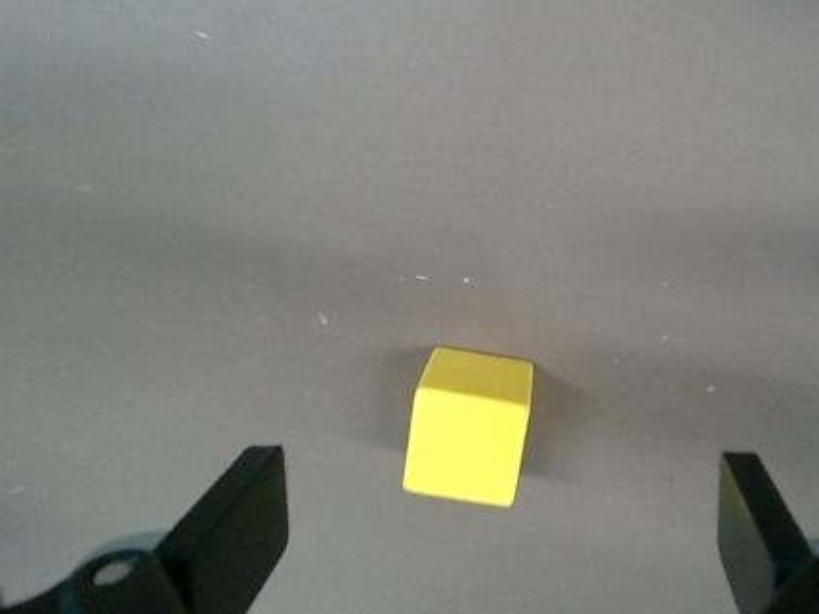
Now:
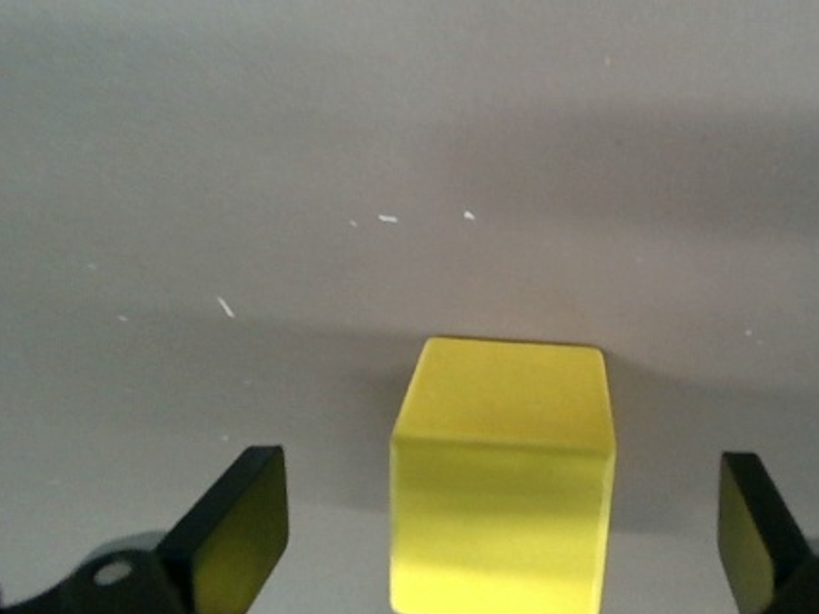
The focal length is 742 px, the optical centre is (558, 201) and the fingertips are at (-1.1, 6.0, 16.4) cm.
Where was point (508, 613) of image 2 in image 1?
[467, 494]
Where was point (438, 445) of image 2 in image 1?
[443, 396]
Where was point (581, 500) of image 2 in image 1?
[511, 436]
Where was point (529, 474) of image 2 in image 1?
[487, 419]
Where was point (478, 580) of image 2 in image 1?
[454, 472]
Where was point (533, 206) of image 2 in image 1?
[502, 279]
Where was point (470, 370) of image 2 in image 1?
[458, 365]
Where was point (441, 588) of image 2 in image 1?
[433, 475]
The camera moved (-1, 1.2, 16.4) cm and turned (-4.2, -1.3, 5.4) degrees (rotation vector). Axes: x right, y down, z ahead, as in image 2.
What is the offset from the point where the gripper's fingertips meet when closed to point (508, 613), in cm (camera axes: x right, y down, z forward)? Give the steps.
Match in image 1: (467, 494)
Lens distortion: small
Without the rotation = (467, 494) rotated by (4.2, 1.3, -5.4) degrees = (511, 439)
Disparity in y = 439 − 613 = -174 px
Pixels from centre = 439 − 201 = 238 px
Depth = (focal length × move down − pixels from centre × move ahead) / disparity = (742 × 1.2 − 238 × 16.4) / (-174) = (890.4 − 3903.2) / (-174) = -3012.8 / (-174) = 17.3 cm
Right of the camera = (x − centre x) × depth / focal length = (508 − 558) × 17.3 / 742 = -1.2 cm
Down from the camera = (y − centre y) × depth / focal length = (613 − 201) × 17.3 / 742 = 9.6 cm
Offset = (right, down, depth) − fingertips = (-1.2, 9.6, 17.3) − (-1.1, 6.0, 16.4) = (-0.1, 3.6, 0.9) cm
Is that point where the fingertips would close? no
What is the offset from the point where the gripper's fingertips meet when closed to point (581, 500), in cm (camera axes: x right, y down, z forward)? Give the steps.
Match in image 1: (511, 436)
Lens distortion: small
Without the rotation = (511, 436) rotated by (4.2, 1.3, -5.4) degrees = (548, 380)
Disparity in y = 380 − 500 = -120 px
Pixels from centre = 380 − 201 = 179 px
Depth = (focal length × move down − pixels from centre × move ahead) / disparity = (742 × 1.2 − 179 × 16.4) / (-120) = (890.4 − 2935.6) / (-120) = -2045.2 / (-120) = 17.0 cm
Right of the camera = (x − centre x) × depth / focal length = (581 − 558) × 17.0 / 742 = 0.5 cm
Down from the camera = (y − centre y) × depth / focal length = (500 − 201) × 17.0 / 742 = 6.9 cm
Offset = (right, down, depth) − fingertips = (0.5, 6.9, 17.0) − (-1.1, 6.0, 16.4) = (1.6, 0.9, 0.6) cm
Is that point where the fingertips would close? maybe
